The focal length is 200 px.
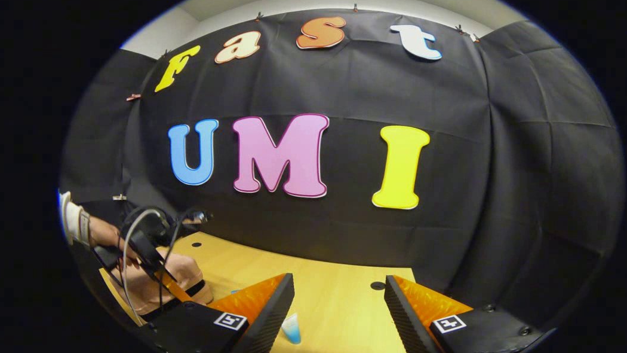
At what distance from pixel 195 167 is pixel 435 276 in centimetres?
119.7

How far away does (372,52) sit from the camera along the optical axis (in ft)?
1.758

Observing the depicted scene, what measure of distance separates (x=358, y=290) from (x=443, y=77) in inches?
36.37

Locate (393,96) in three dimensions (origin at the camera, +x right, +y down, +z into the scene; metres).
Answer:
(0.254, -0.309, 0.545)

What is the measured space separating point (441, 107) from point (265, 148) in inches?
25.05

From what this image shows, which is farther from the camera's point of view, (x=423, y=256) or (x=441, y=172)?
(x=423, y=256)

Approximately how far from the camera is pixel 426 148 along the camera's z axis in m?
0.546

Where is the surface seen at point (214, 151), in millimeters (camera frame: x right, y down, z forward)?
(-408, -121, 705)

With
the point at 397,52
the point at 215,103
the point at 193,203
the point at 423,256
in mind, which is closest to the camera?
the point at 397,52

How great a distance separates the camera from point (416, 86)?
52.1cm

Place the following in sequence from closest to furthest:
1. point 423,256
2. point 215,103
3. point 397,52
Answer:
1. point 397,52
2. point 423,256
3. point 215,103

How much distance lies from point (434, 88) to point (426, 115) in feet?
0.426

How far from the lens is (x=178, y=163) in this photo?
2.420ft

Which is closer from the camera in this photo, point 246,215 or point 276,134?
point 276,134

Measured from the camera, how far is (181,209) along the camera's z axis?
82.8 cm

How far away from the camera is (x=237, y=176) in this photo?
2.302 feet

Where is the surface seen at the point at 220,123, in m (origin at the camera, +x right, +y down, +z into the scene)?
(-0.382, -0.246, 0.682)

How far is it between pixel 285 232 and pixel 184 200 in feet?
1.879

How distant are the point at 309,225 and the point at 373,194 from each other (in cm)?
26.8

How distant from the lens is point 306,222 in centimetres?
68.5

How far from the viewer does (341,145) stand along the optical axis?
1.972 feet

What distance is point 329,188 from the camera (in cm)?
63.4

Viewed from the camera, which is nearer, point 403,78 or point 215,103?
point 403,78
